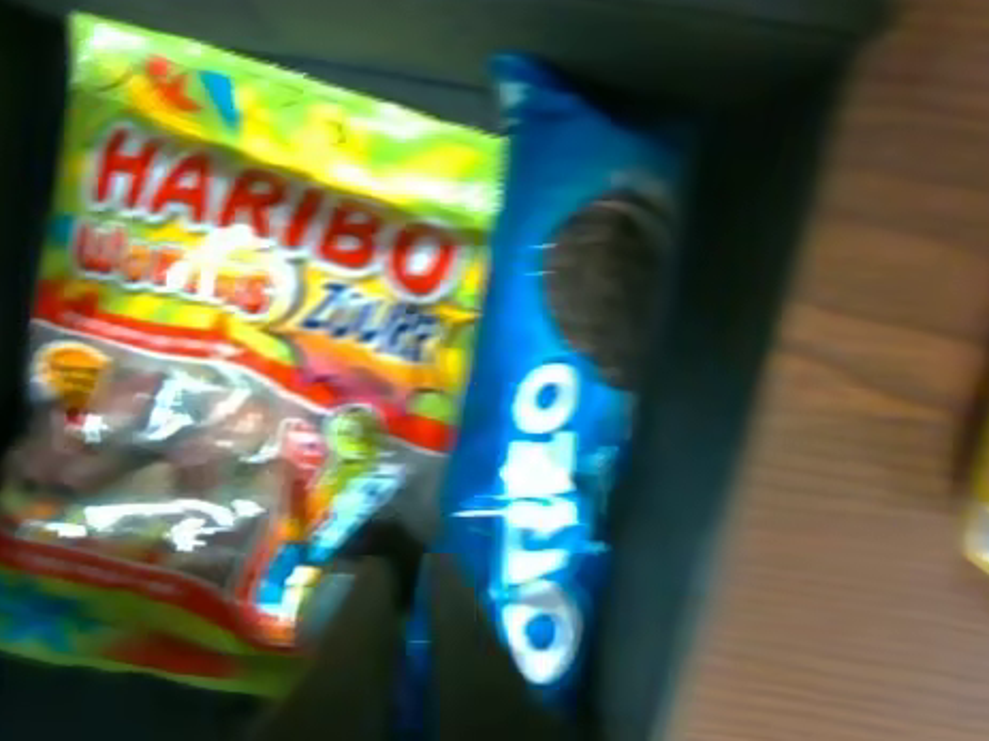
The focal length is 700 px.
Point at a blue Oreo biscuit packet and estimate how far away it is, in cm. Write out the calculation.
Position in the image: (592, 174)
Opposite edges: (473, 374), (636, 394)
Span in pixels = √((636 - 473)² + (394 - 374)²) = 164 px
Physical span ≈ 4.1 cm
Depth = focal length · physical span / span in pixels = 700 · 4.1 / 164 = 17.5 cm
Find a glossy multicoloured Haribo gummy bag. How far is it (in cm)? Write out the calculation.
Position in the image: (265, 257)
Opposite edges: (135, 669), (305, 80)
Span in pixels = √((305 - 135)² + (669 - 80)²) = 613 px
Physical span ≈ 17.1 cm
Depth = focal length · physical span / span in pixels = 700 · 17.1 / 613 = 19.5 cm
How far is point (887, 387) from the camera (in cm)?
19.6
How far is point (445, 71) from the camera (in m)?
0.175
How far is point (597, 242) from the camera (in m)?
0.161
